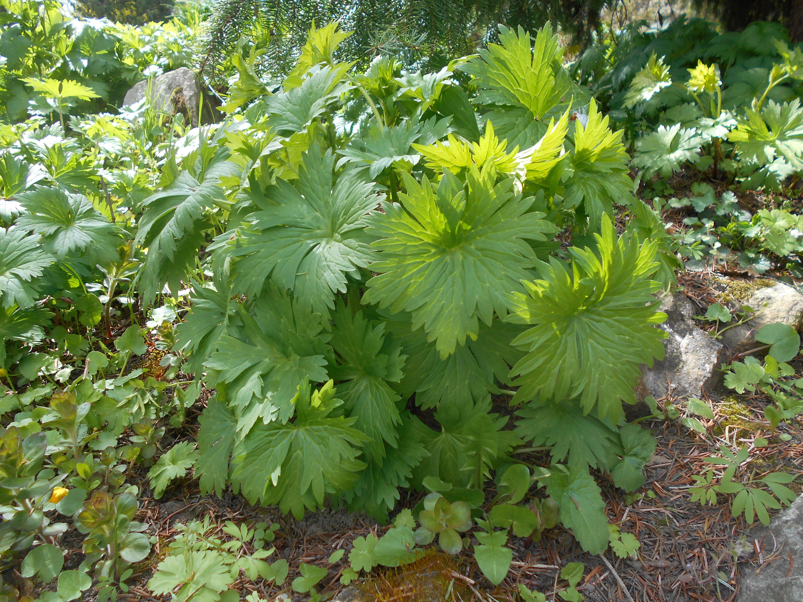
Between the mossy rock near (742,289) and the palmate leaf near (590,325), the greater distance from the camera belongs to the mossy rock.
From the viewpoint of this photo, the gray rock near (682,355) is 74.3 cm away.
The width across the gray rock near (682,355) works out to 13.0 cm.
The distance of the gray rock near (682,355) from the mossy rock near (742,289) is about 19.0 cm.
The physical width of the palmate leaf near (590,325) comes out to 15.5 cm.
